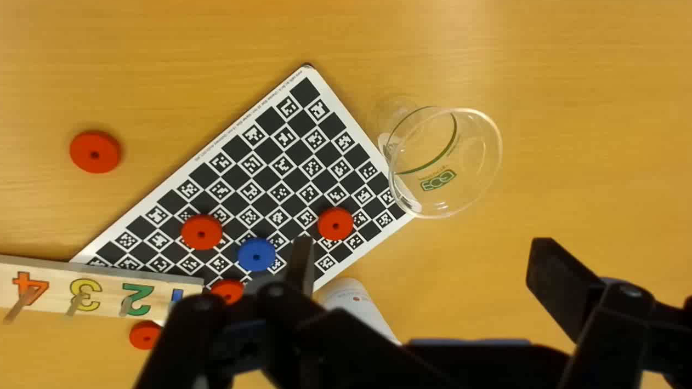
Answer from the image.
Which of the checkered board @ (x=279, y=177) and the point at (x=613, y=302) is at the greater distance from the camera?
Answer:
The checkered board @ (x=279, y=177)
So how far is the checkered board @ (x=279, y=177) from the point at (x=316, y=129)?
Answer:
Approximately 59 mm
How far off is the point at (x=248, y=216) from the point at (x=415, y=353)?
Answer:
Approximately 328 mm
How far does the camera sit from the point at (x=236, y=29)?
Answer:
Approximately 325 mm
